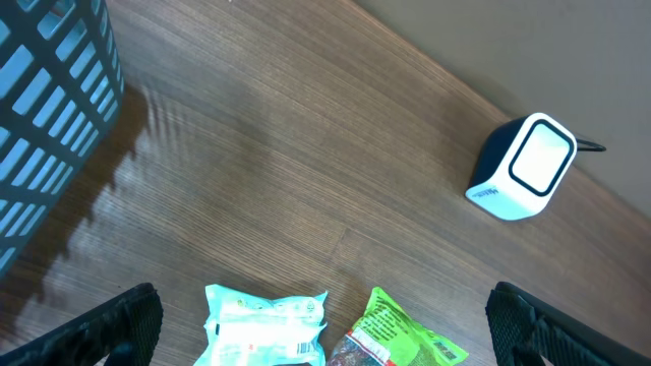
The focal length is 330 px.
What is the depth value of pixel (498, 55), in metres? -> It's 0.432 metres away.
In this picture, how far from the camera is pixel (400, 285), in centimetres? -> Depth: 40.2 centimetres.
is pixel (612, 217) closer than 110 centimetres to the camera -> yes
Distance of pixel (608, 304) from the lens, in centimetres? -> It's roughly 50.9 centimetres from the lens.
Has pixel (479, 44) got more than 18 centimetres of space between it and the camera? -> yes
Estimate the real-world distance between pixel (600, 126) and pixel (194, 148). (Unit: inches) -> Approximately 21.1 inches.
